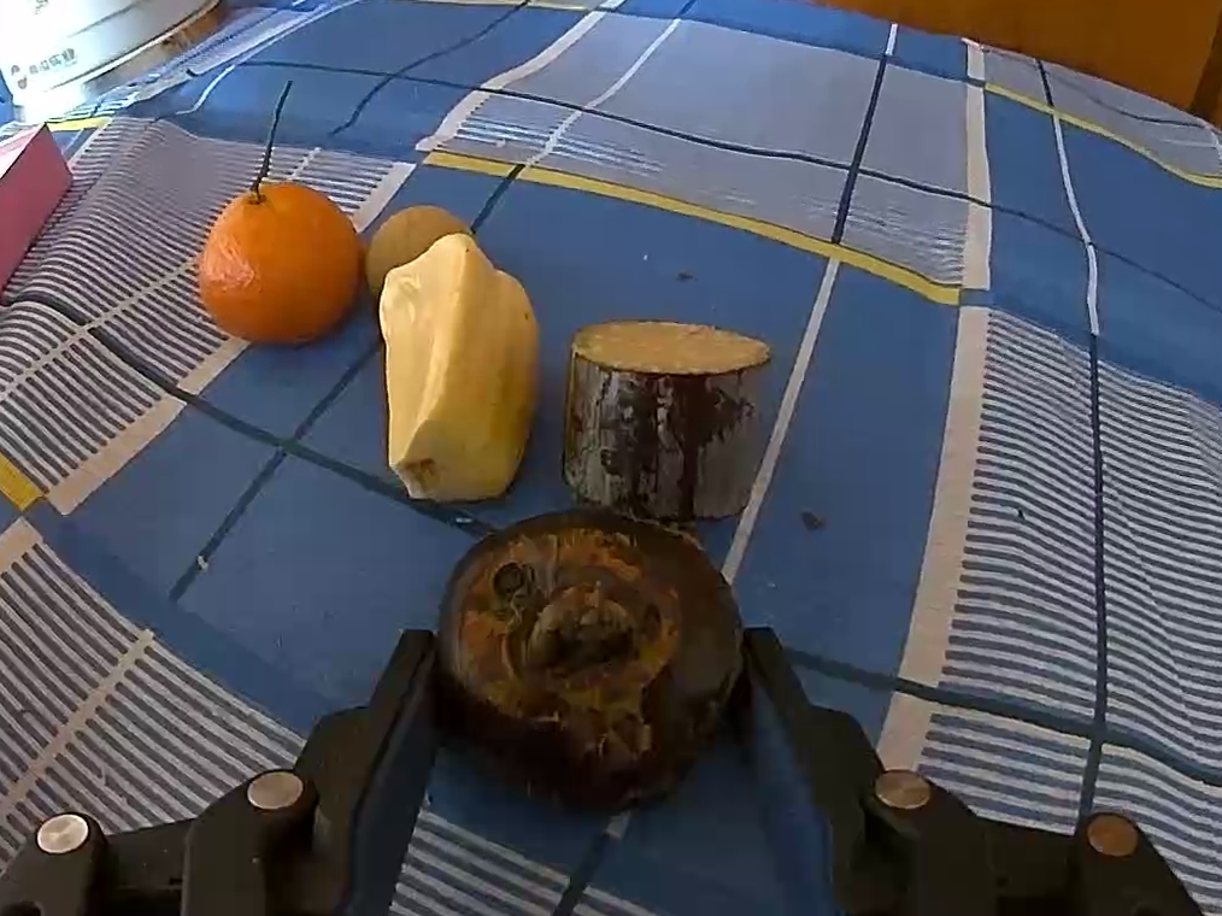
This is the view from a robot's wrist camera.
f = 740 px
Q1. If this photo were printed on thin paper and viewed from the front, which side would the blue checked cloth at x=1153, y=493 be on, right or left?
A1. right

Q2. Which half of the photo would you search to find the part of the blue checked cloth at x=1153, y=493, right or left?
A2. right

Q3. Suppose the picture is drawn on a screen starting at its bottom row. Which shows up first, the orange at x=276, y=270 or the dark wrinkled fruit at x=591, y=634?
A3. the dark wrinkled fruit

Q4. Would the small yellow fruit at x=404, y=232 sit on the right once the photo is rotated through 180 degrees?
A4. yes

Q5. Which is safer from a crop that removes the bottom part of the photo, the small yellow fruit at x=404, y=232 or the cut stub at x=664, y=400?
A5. the small yellow fruit

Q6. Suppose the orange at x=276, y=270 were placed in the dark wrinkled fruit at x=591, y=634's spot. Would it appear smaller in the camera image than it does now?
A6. no

